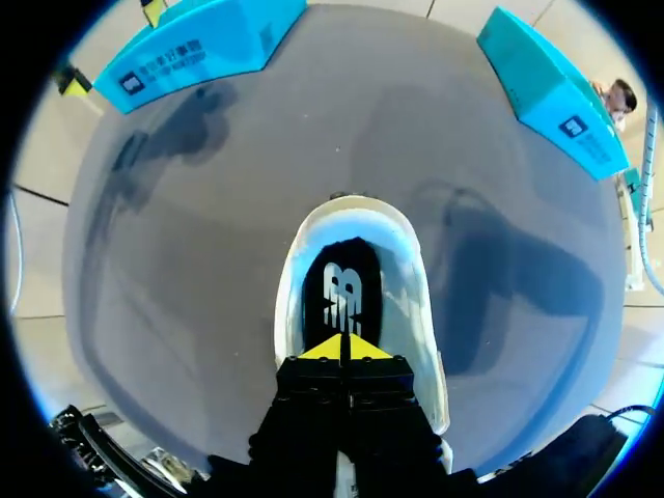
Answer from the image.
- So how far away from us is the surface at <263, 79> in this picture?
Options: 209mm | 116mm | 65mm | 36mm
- 209mm
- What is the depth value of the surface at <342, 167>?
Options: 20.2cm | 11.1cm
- 20.2cm
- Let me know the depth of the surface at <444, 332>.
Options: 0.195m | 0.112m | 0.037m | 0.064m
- 0.195m
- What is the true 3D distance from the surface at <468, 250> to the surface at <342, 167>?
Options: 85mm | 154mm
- 154mm
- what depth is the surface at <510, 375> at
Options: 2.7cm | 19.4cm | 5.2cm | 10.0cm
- 19.4cm
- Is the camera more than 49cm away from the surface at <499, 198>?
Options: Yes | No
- No
